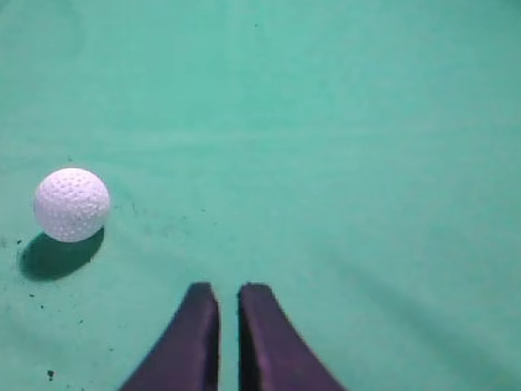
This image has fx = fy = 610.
Does the ball at (72, 198) fit in 0.02 metres of space side to side? no
Looking at this photo, what's the depth of the ball at (72, 198)? 0.304 metres
